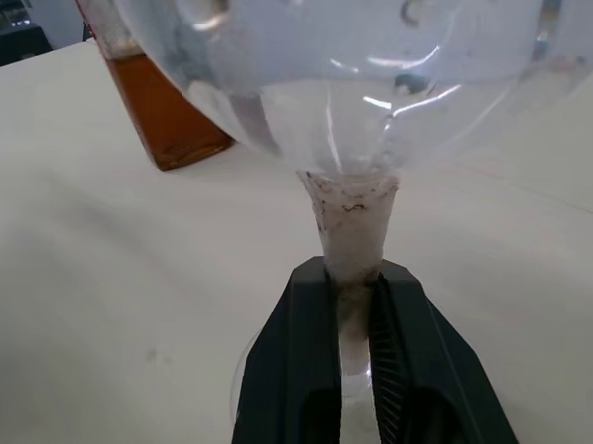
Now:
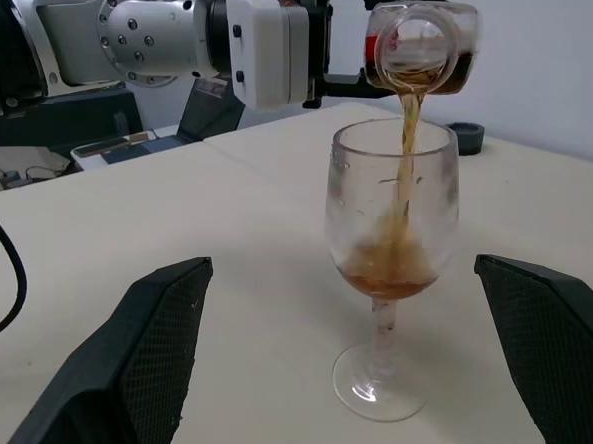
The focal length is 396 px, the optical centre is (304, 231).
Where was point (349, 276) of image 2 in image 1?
moved
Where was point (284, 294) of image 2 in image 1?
[157, 249]
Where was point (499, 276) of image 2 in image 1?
on the gripper
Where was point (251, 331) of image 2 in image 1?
[80, 337]
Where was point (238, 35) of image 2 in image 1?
out of view
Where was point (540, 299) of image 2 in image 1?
on the gripper
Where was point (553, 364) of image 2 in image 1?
on the gripper
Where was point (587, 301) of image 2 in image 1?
on the gripper
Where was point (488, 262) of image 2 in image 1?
on the gripper
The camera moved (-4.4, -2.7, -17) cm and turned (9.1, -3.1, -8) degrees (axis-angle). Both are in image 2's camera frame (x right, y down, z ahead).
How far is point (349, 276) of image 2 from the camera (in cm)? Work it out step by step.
Match in image 1: it moved, so can't triangulate
Depth ≈ 21.6 cm
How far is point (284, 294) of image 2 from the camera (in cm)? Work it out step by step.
Match in image 1: (157, 249)
Lens distortion: small
With the camera's turn undone = (157, 249) rotated by (-9.1, 3.1, 8) degrees = (173, 293)
Disparity in x = 173 − 284 = -111 px
Pixels from centre = 173 − 304 = -131 px
Depth = (focal length × move right − pixels from centre × move ahead) ÷ disparity = (396 × (-4.4) − (-131) × (-17)) ÷ (-111) = (-1742.4 − 2227) ÷ (-111) = -3969.4 ÷ (-111) = 35.8 cm
